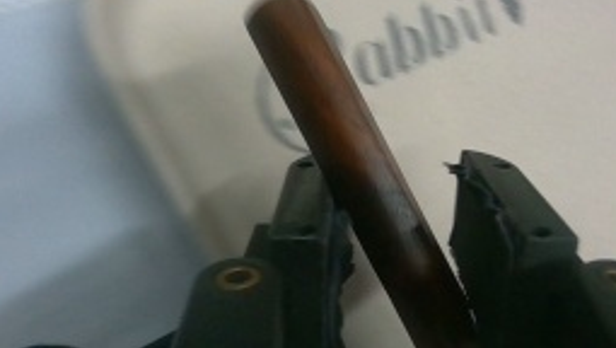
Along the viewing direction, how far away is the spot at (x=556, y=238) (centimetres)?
The depth is 7.1 cm.

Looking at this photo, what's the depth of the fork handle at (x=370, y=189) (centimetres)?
8.4 cm.

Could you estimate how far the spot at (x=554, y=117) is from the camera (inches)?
6.1 in, roughly.

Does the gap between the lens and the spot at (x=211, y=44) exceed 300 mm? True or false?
False.

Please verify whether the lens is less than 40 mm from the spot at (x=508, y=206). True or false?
False.

